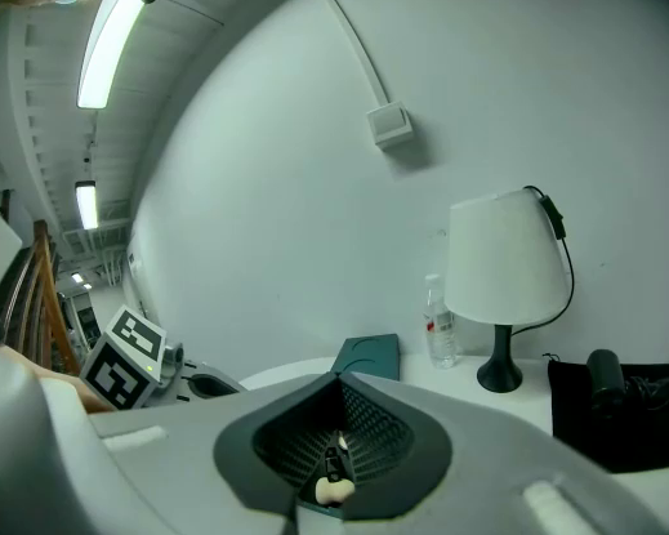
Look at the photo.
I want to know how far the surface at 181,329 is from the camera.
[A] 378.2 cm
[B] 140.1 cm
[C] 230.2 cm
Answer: B
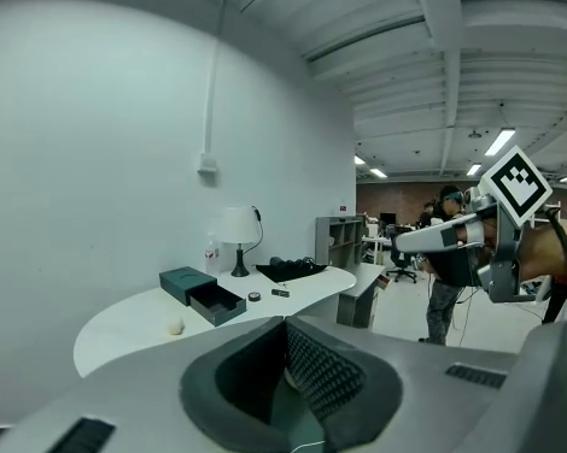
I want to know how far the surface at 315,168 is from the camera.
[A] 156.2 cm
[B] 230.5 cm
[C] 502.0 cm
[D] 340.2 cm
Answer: A
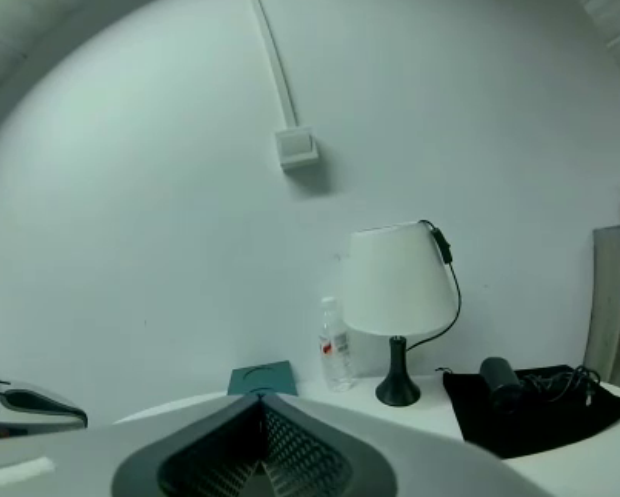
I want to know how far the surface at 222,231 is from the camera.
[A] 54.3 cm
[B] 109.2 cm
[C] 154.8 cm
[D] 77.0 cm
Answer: A
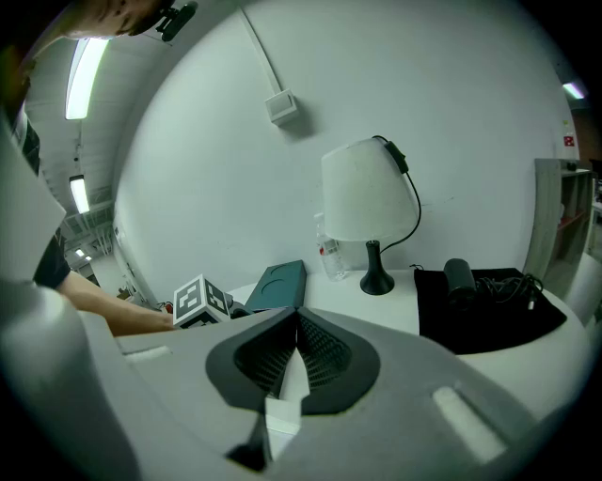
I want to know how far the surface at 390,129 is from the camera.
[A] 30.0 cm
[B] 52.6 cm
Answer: A
